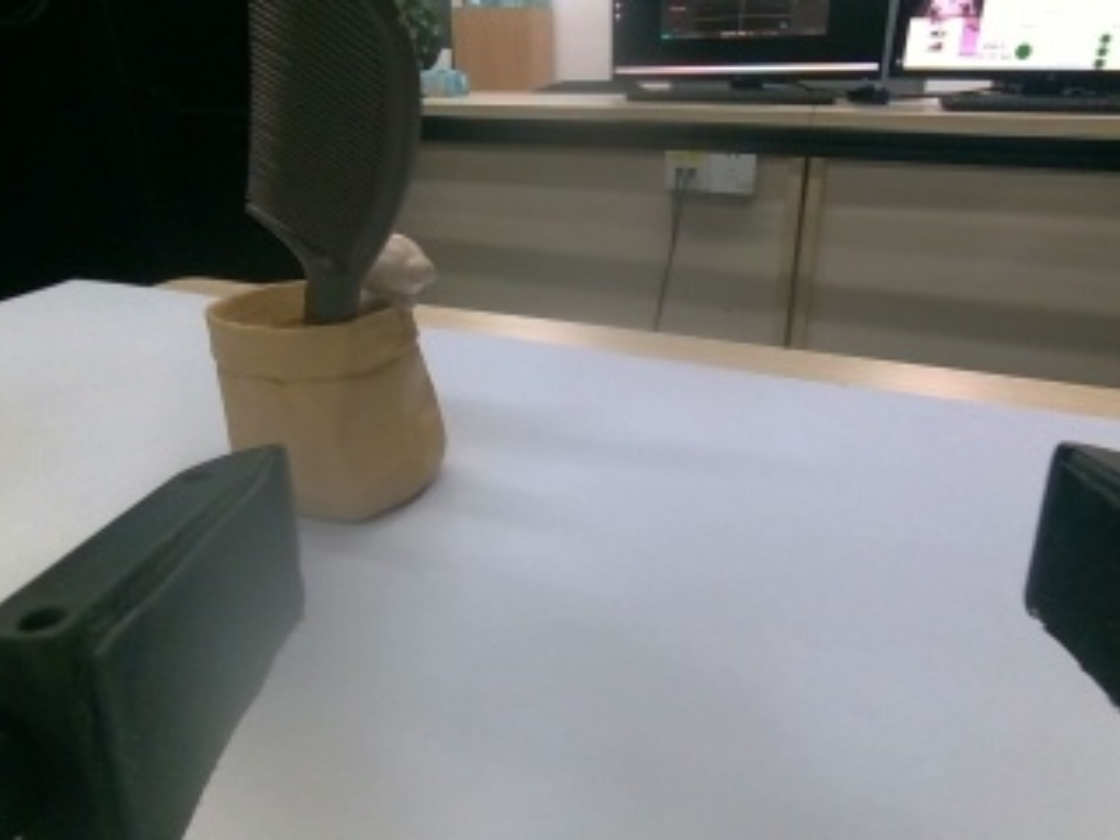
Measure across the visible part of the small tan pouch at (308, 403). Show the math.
Real size ≈ 7.7 cm
Opposite edges: (225, 420), (428, 381)
Size in the image = √((428 - 225)² + (420 - 381)²) = 207 px
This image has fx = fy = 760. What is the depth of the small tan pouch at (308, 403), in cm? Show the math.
Depth = focal length × real size / size in the image = 760 × 7.7 / 207 = 28.3 cm
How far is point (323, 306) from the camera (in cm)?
26.3
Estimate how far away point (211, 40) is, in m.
1.288
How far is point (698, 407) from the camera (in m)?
0.385
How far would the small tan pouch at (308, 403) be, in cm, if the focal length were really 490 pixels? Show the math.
Depth = focal length × real size / size in the image = 490 × 7.7 / 207 = 18.2 cm
